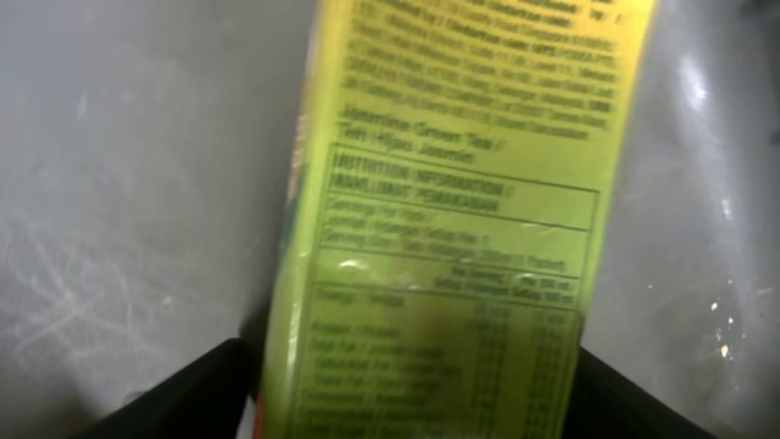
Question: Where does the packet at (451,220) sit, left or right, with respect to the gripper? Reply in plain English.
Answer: For the packet at (451,220), it's right.

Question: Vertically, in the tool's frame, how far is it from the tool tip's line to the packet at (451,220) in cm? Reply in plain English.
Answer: Jog 4 centimetres up.

